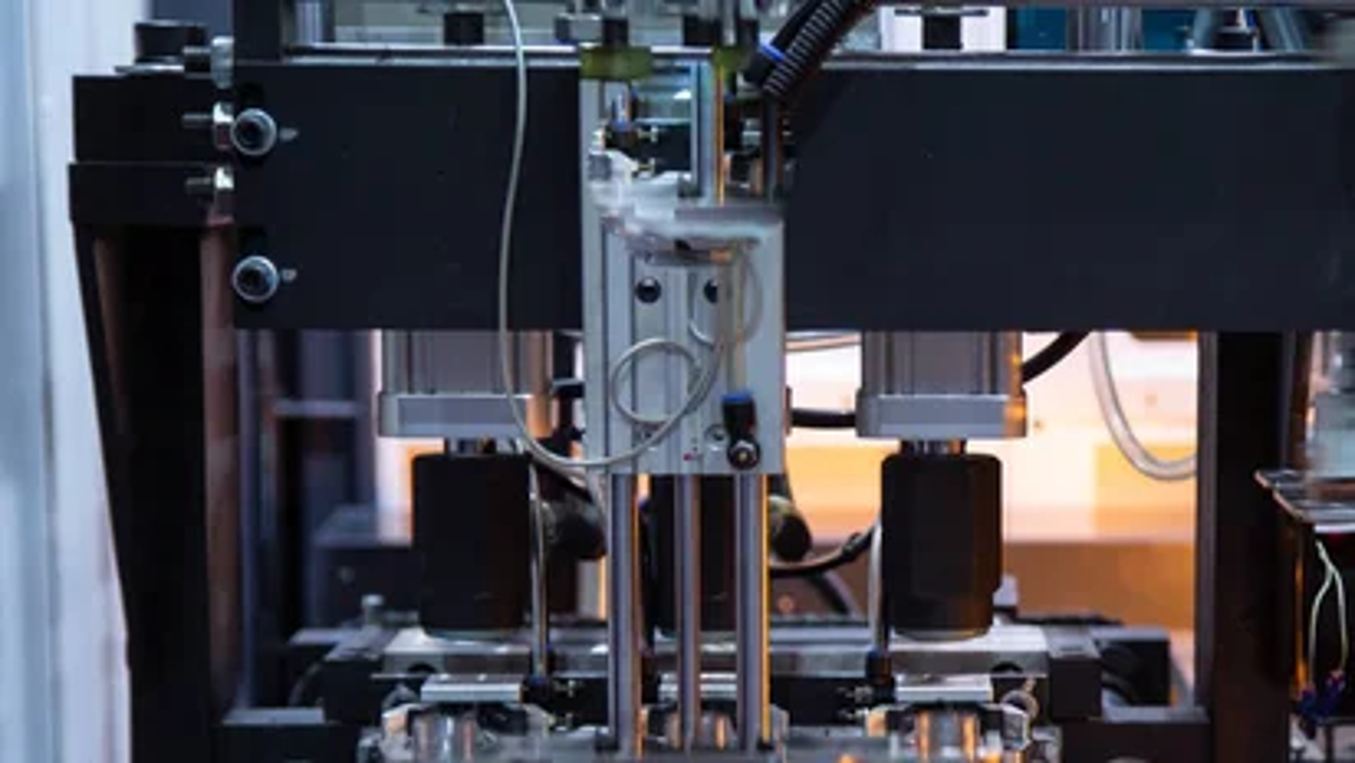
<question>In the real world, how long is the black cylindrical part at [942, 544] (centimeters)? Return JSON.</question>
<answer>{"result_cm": 11}</answer>
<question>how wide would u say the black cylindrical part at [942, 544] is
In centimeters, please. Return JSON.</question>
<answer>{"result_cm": 7}</answer>
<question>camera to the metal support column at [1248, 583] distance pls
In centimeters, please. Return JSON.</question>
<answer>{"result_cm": 250}</answer>
